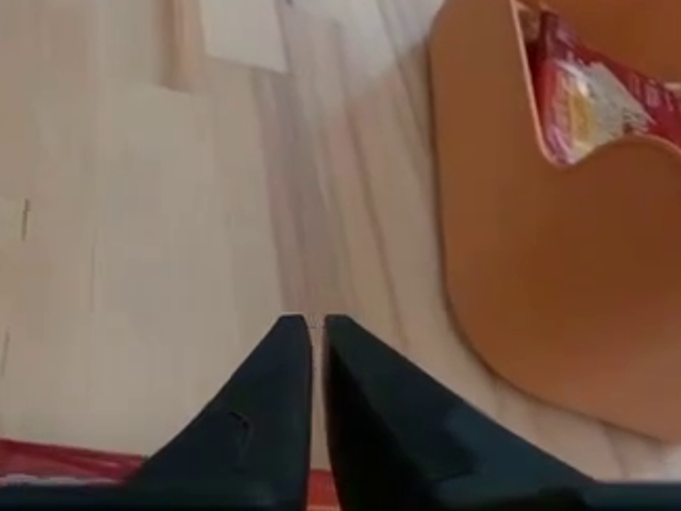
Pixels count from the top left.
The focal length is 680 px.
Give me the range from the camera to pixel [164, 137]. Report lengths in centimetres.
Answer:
25.8 cm
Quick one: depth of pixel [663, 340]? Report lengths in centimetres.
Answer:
23.0 cm
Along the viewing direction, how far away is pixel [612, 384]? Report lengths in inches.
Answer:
10.3 in
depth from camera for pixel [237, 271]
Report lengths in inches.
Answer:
9.6 in
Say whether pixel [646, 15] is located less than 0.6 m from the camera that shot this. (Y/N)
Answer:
Y
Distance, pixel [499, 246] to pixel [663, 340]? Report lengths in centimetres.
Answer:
6.1 cm
